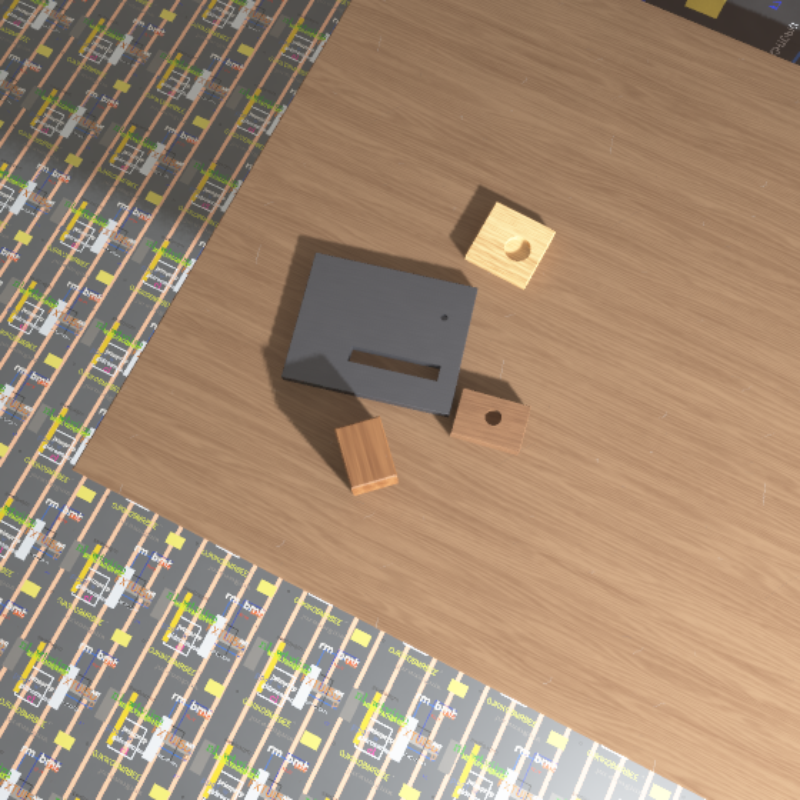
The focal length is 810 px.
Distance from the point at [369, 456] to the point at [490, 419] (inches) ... 4.6
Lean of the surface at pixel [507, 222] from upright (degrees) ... 90
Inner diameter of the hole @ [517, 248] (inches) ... 0.9
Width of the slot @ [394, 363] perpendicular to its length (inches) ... 0.6
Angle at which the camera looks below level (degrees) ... 77
